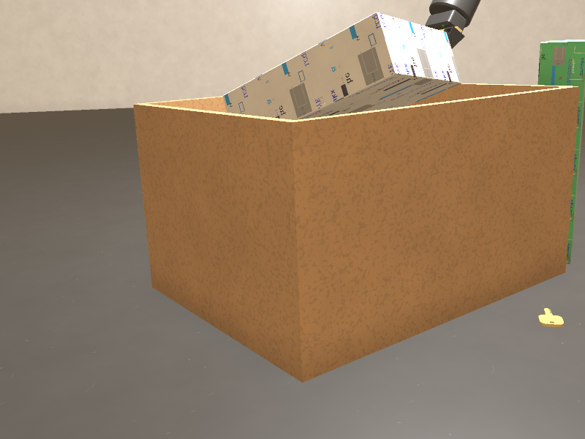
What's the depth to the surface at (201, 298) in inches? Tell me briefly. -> It's 26.4 inches away.
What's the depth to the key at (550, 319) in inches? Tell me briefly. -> It's 25.1 inches away.
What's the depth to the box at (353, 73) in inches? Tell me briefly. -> It's 24.1 inches away.
